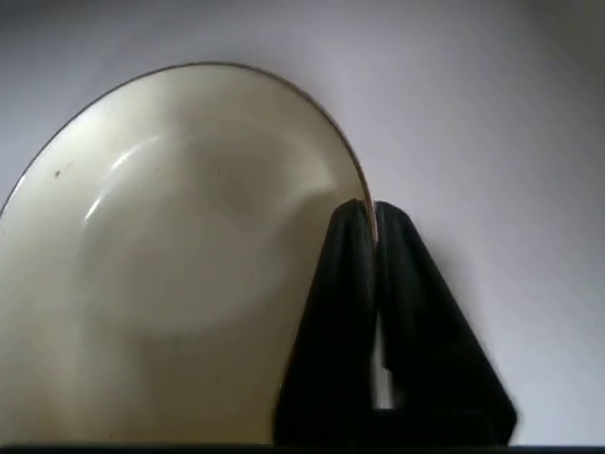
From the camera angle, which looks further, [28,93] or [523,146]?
[28,93]

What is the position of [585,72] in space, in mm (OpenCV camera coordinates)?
(118, -65, 160)

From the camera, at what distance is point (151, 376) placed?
6.57 inches

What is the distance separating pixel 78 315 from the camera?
0.572 feet

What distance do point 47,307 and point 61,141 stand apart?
6.6 centimetres

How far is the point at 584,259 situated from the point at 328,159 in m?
0.10

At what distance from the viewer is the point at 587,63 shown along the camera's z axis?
0.16m

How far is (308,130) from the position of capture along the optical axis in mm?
155

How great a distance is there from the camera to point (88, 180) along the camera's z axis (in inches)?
7.18

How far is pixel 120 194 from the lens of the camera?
0.18 metres

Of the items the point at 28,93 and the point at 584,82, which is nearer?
the point at 584,82

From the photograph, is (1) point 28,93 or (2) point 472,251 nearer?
(2) point 472,251

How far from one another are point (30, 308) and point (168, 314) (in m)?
0.05

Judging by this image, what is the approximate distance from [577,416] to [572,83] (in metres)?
0.13

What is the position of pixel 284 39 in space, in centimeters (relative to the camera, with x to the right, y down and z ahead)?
(-0.8, -9.1, 19.9)

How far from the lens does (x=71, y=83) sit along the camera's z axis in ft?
0.74

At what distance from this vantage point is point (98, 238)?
0.18 m

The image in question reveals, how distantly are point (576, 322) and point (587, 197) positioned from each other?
0.05 m

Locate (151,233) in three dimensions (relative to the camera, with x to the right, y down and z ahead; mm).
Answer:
(-63, 3, 180)

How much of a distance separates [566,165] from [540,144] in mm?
13

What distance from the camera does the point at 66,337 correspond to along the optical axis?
170 millimetres
